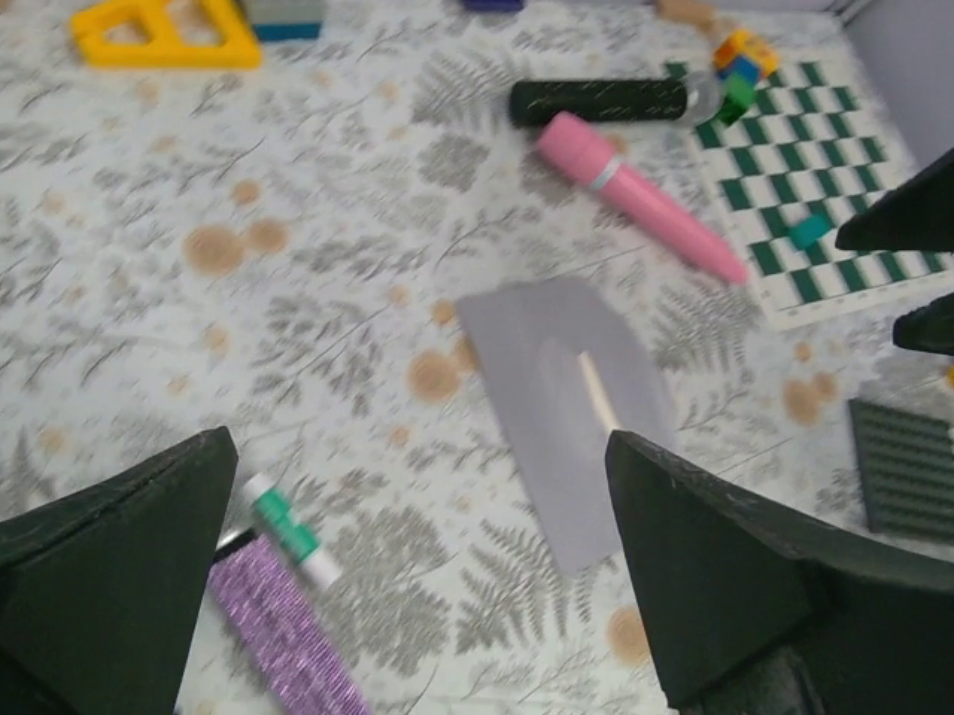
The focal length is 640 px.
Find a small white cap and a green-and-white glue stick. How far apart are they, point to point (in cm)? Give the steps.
Small white cap: pixel (322, 569), depth ≈ 39.3 cm
Green-and-white glue stick: pixel (297, 536), depth ≈ 39.3 cm
Gap across the image ≈ 2.5 cm
Depth gap = 39.3 - 39.3 = 0.0 cm
Distance = √(gap across the image² + depth gap²) = √(2.5² + 0.0²) = 2.5 cm
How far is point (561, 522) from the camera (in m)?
0.476
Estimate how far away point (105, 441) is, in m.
0.392
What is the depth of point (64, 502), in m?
0.098
